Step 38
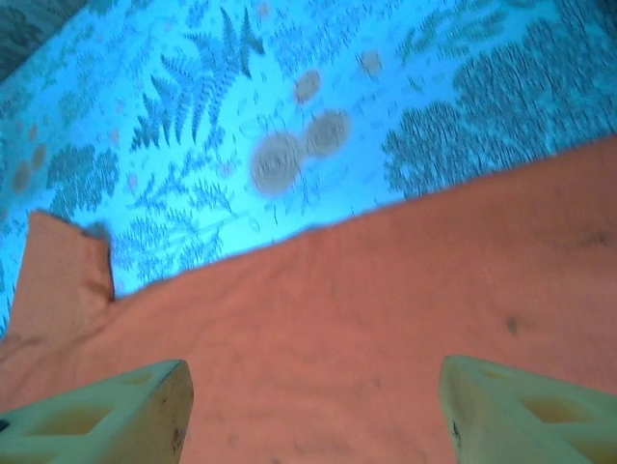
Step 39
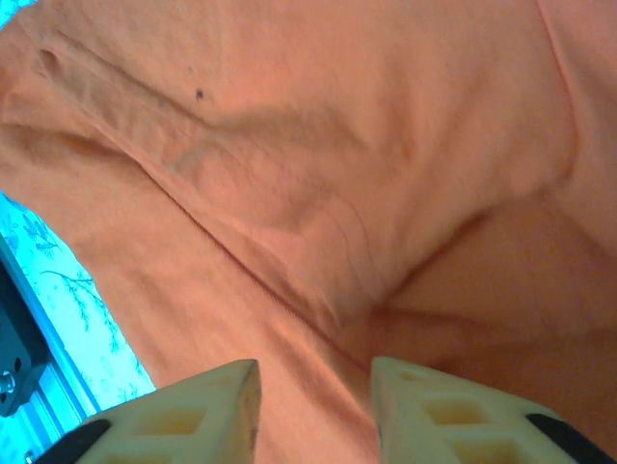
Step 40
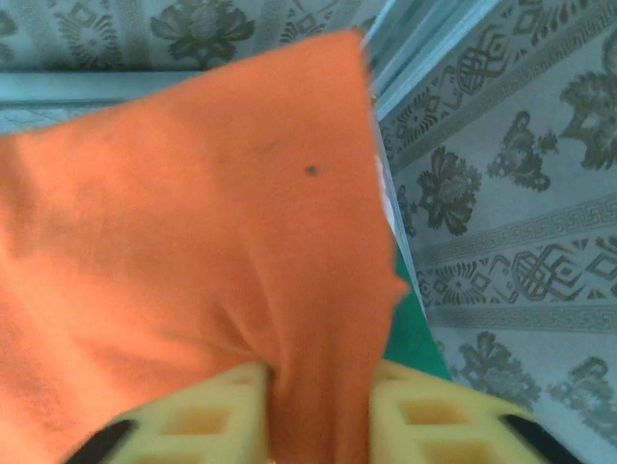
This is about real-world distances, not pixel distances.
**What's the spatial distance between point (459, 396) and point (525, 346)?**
20 centimetres

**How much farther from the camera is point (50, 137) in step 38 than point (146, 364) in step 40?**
30 centimetres

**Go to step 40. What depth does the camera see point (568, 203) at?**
20 centimetres

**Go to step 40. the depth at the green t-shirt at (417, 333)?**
20 centimetres

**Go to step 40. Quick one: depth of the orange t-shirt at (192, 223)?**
11 centimetres

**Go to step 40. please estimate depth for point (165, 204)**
11 centimetres

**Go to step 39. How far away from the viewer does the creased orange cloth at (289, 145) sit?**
12 centimetres

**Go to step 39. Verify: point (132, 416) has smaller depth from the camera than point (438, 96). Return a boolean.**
true

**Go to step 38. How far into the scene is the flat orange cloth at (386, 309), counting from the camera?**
21 centimetres

